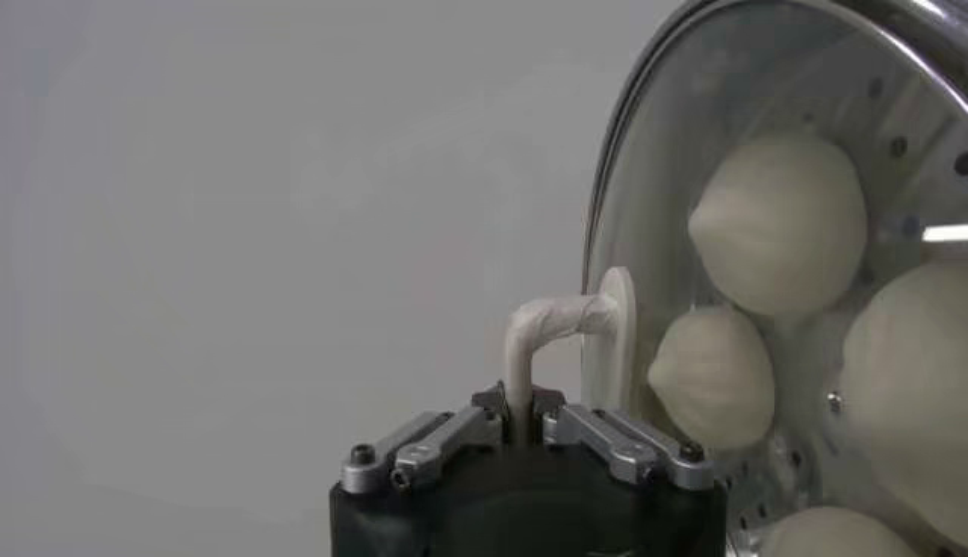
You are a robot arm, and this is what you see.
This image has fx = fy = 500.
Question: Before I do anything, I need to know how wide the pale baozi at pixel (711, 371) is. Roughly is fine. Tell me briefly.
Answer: I'd say 2 inches.

